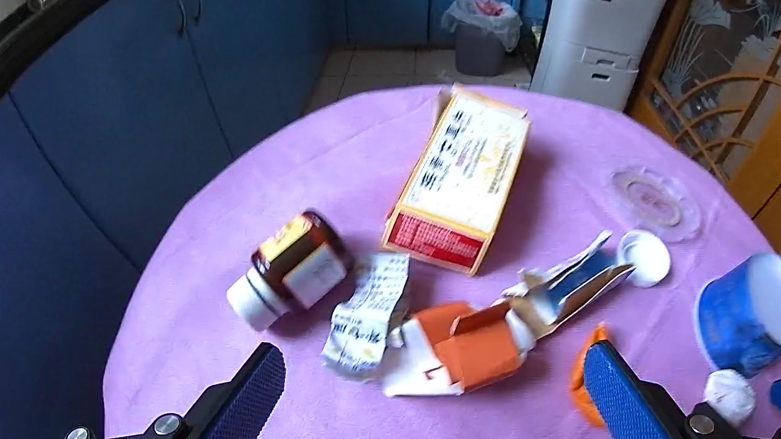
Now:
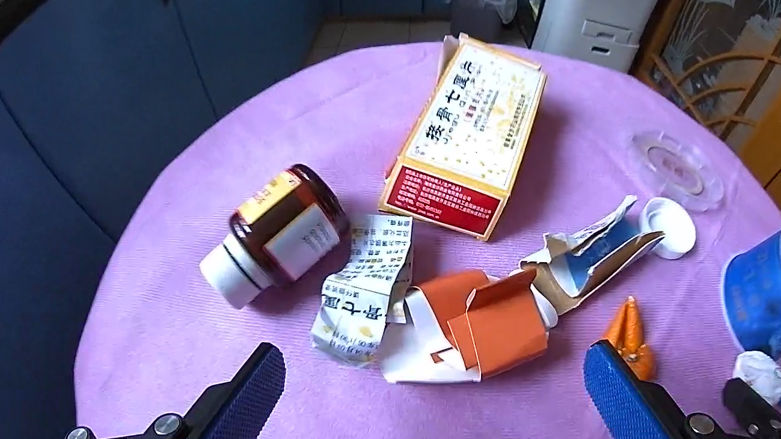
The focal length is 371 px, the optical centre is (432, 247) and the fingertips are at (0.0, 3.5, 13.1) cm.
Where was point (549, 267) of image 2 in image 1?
[528, 298]
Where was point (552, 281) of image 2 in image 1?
[532, 309]
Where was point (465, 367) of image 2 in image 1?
[451, 383]
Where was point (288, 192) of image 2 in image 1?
[302, 234]
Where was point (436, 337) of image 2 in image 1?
[427, 358]
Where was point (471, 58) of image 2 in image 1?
[463, 108]
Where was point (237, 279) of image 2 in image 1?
[258, 307]
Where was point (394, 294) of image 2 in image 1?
[392, 322]
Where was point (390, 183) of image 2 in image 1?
[389, 227]
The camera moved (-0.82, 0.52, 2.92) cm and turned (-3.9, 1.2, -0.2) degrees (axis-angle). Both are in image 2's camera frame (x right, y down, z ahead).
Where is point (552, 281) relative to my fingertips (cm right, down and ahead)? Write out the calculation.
In image 1: (532, 309)
Lens distortion: too large to triangulate
Depth by eye ~ 16.8 cm
Right of the camera ~ 5.7 cm
Down from the camera ~ 1.6 cm
Offset = (right, down, depth) - fingertips = (5.7, 1.6, 16.8) - (0.0, 3.5, 13.1) = (5.7, -1.9, 3.7) cm
Would the fingertips close on that exact spot? no
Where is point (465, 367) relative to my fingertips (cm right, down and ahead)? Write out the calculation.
In image 1: (451, 383)
Lens distortion: small
Without the rotation = (451, 383) rotated by (3.9, -1.2, 0.2) degrees = (442, 355)
Disparity in x = 442 - 465 = -23 px
Pixels from centre = 442 - 432 = 10 px
Depth = (focal length * move right - pixels from centre * move ahead) / disparity = (371 * (-0.82) - 10 * 2.92) / (-23) = (-304.22 - 29.2) / (-23) = -333.42 / (-23) = 14.5 cm
Right of the camera ~ 1.4 cm
Down from the camera ~ 4.9 cm
Offset = (right, down, depth) - fingertips = (1.4, 4.9, 14.5) - (0.0, 3.5, 13.1) = (1.4, 1.4, 1.4) cm
Would the fingertips close on that exact spot? maybe
